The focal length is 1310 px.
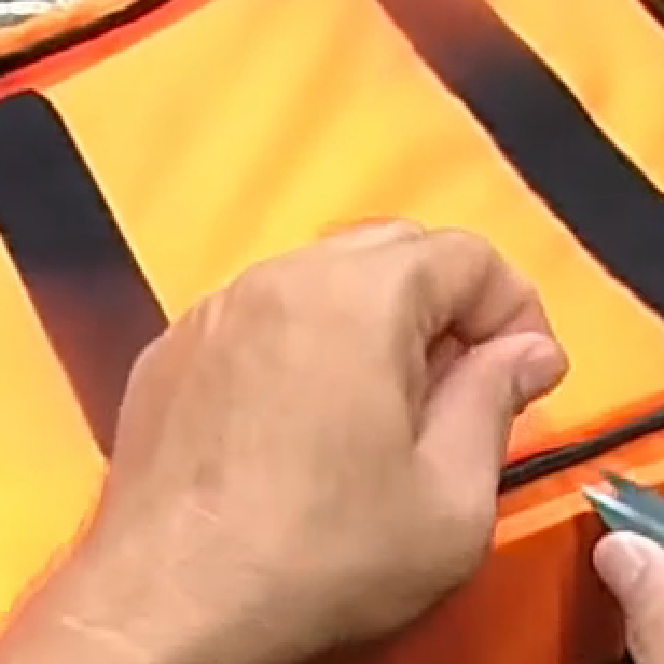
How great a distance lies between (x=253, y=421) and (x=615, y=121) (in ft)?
0.777

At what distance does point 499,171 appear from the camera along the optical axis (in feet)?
1.464

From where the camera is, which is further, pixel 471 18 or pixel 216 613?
pixel 471 18

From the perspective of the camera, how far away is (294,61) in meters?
0.479

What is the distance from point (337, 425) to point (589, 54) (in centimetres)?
25.7

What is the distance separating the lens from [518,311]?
341 millimetres

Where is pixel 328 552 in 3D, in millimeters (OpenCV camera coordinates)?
(-1, 46, 271)

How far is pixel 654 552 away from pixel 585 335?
96 mm

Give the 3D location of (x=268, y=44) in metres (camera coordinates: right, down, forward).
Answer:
(-0.024, -0.107, 0.485)

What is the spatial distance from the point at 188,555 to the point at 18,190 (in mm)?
210

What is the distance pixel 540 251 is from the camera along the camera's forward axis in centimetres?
42.6

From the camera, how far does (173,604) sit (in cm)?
26.3

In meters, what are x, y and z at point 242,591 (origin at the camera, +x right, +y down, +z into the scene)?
(-0.018, 0.053, 0.265)

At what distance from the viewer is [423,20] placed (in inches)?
20.01

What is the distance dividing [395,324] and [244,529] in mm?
58

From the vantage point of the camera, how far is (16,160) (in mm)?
448

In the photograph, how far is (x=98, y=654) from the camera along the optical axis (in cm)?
25.8

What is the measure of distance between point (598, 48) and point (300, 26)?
0.364 ft

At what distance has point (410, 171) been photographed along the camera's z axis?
0.450 m
